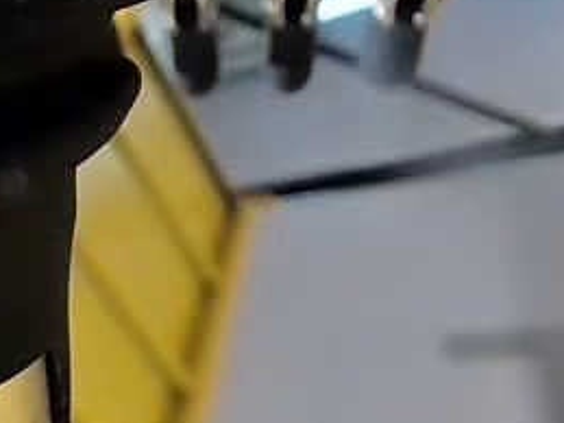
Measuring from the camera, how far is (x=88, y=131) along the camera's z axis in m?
0.07

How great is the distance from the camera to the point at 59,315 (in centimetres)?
7.4

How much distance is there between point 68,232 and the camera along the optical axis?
0.07 metres

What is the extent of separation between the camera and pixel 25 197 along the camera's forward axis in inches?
2.40
